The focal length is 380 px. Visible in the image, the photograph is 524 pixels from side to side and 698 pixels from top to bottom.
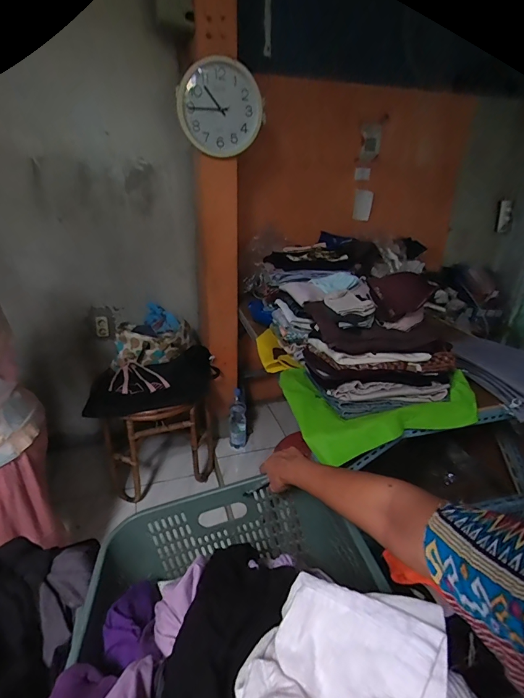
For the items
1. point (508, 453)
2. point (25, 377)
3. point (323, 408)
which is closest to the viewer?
point (323, 408)

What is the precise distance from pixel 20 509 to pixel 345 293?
1.10 metres

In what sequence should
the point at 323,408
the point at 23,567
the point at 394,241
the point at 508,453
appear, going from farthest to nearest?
the point at 394,241
the point at 508,453
the point at 323,408
the point at 23,567

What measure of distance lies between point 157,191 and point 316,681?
74.40 inches

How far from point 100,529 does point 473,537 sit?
2161 mm

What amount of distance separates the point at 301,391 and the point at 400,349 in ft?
0.94

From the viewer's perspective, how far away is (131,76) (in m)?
1.58

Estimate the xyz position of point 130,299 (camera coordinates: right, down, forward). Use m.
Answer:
(-0.664, -0.248, 1.897)

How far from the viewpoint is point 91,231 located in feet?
5.83

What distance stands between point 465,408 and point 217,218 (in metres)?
1.24

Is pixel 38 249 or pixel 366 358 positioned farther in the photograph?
pixel 38 249

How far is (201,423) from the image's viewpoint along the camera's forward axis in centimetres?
191.2

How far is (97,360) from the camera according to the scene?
1956 mm

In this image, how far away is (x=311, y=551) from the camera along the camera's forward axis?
29.24 inches

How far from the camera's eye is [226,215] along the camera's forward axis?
165.7cm

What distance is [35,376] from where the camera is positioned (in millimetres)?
1907

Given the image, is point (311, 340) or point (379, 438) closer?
point (379, 438)

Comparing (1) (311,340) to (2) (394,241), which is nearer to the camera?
(1) (311,340)

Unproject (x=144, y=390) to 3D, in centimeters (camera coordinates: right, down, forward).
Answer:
(-53.0, 18.6, 170.0)

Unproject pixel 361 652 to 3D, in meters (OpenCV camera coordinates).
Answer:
(0.089, 0.274, 0.339)

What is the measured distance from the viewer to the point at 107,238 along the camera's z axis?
1798mm

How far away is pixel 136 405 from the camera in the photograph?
1687 mm

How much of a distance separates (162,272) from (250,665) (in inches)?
69.70
